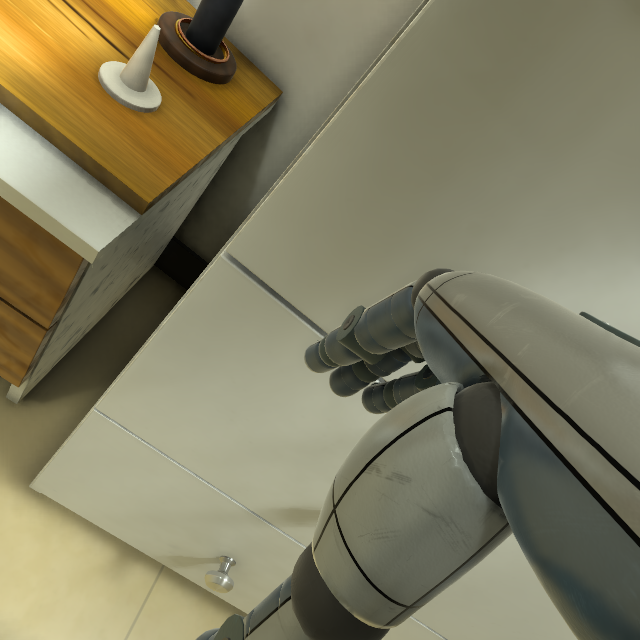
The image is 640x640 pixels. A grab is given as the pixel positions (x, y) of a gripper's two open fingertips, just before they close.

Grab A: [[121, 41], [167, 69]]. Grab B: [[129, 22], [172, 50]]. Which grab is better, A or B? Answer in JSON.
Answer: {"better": "A", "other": "misses"}

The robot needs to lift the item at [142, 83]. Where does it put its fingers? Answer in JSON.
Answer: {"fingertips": [[126, 43], [163, 67]]}

